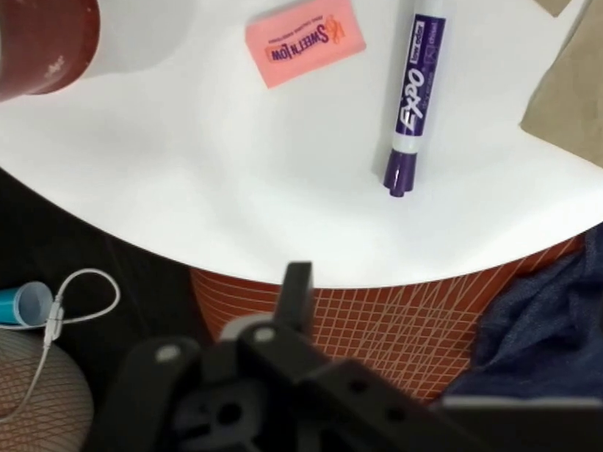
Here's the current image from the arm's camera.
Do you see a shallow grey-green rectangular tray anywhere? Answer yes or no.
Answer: No.
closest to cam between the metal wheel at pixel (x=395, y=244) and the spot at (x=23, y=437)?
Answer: I can't find the metal wheel in this picture.
Where in the image do you see a round white table, and how far from the camera (in cm)?
Answer: (x=234, y=197), 34.3 centimetres
